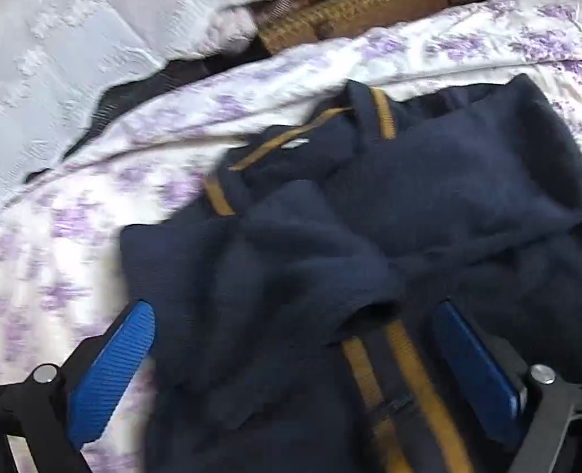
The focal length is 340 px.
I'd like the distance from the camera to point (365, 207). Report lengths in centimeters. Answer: 22 cm
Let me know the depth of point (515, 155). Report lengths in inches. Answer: 8 in
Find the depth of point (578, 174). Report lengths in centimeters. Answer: 16 cm
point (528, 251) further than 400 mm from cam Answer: no
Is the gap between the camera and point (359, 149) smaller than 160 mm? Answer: no
